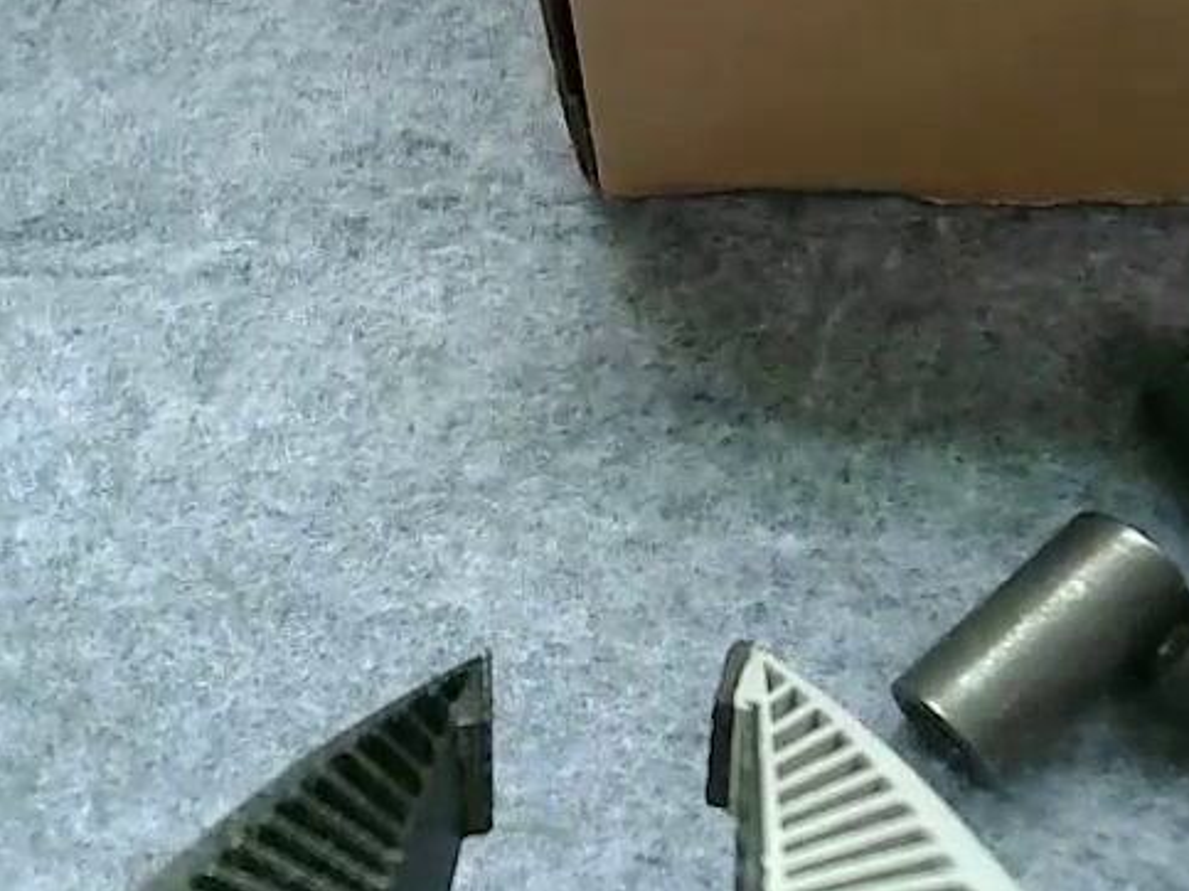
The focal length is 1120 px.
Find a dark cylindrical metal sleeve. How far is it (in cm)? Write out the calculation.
Location: (1074, 626)
Endpoints: (943, 745), (1158, 549)
Apparent size = sqrt((1158 - 943)^2 + (745 - 549)^2) = 291 px
Real size ≈ 3.2 cm
Distance = focal length * real size / apparent size = 1120 * 3.2 / 291 = 12.3 cm
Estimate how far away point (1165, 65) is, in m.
0.12
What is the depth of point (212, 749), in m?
0.14
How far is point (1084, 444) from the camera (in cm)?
14.3
